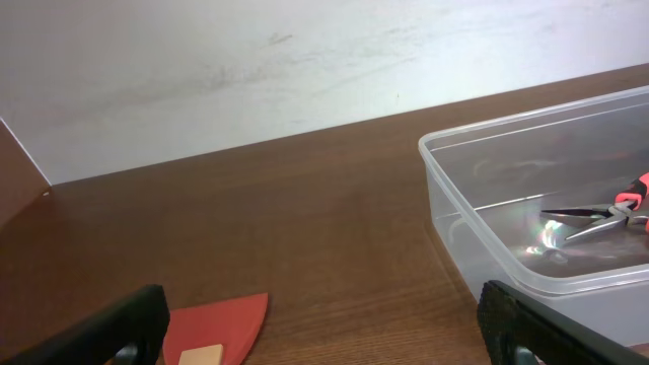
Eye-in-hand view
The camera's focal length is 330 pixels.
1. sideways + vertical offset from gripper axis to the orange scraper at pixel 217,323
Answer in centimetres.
The gripper should go 9.4 centimetres left and 16.3 centimetres down.
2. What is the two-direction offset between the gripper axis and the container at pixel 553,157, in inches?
In the gripper's own frame, pointing the fingers straight at the container at pixel 553,157 calls for a shift of 9.0 inches right and 1.9 inches down.
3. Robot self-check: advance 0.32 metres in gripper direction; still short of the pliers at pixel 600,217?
No.
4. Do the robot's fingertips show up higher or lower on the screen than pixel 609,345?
The robot's fingertips are higher in the frame.
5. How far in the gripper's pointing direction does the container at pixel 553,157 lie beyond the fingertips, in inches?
Approximately 9.3 inches.
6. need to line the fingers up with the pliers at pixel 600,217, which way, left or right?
The pliers at pixel 600,217? right.
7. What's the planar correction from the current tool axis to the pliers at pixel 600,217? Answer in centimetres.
To center the pliers at pixel 600,217 on the tool axis, the gripper moves 25.9 centimetres right and 9.2 centimetres down.
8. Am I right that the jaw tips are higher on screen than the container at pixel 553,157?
No.
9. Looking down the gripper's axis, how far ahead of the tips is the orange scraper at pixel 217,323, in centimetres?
That'd be 13.1 centimetres.
